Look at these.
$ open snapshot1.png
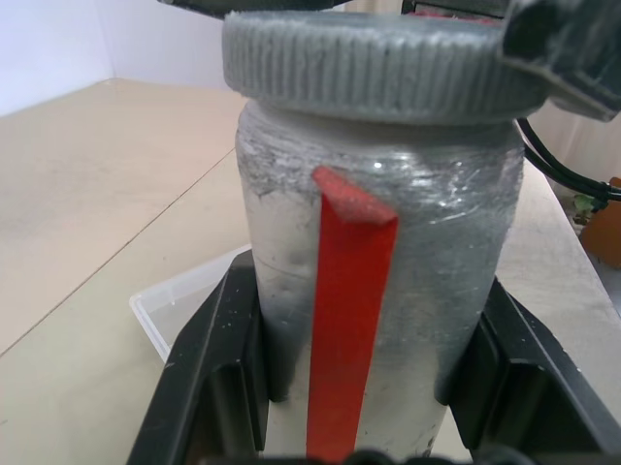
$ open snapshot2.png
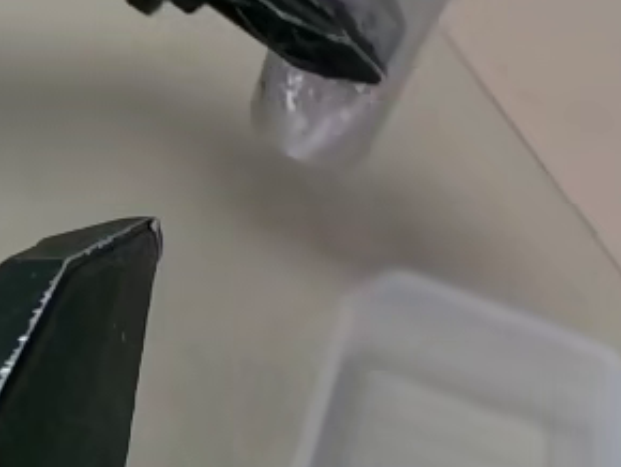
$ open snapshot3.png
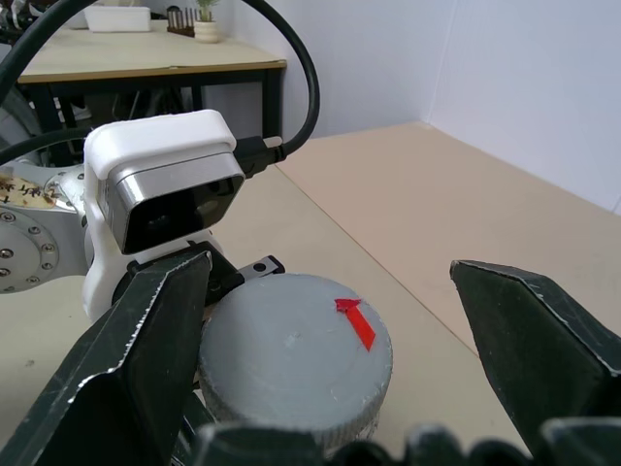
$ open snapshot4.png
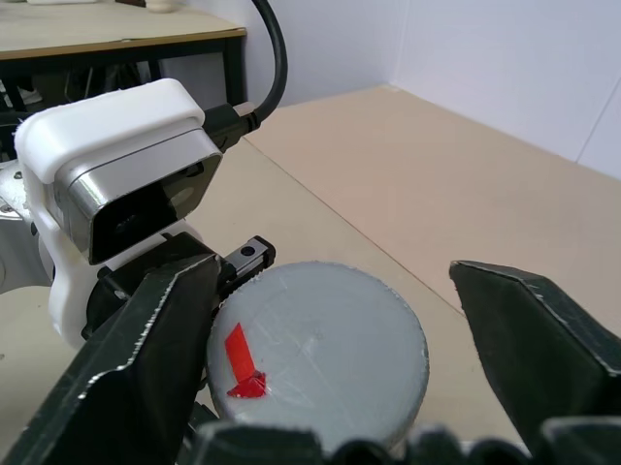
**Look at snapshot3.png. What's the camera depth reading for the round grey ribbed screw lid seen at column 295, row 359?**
The round grey ribbed screw lid seen at column 295, row 359 sits about 8.9 centimetres away.

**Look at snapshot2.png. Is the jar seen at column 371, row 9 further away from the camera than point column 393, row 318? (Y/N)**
N

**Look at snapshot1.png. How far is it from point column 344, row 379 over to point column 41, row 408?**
My estimate is 20.7 centimetres.

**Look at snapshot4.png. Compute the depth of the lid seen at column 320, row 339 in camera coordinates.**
About 8.6 centimetres from the camera.

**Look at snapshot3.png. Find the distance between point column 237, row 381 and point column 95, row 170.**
7.5 centimetres or so.

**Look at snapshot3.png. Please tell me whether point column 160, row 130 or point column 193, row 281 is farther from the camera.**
I'd go with point column 160, row 130.

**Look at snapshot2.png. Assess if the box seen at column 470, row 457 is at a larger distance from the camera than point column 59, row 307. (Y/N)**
Y

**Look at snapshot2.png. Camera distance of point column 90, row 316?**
Its depth is about 8.0 centimetres.

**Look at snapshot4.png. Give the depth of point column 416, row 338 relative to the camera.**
About 8.6 centimetres.

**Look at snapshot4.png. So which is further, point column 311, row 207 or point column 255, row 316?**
Point column 311, row 207, by depth.

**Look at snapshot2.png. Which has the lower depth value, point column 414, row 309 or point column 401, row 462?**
That's point column 401, row 462.

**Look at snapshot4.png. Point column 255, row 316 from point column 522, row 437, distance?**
Best guess: 5.7 centimetres.

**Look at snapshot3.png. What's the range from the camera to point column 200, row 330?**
It's about 9.6 centimetres away.

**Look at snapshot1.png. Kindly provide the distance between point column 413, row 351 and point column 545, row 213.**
About 36.0 centimetres, straight-line.

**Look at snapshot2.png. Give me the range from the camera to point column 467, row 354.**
About 34.3 centimetres from the camera.

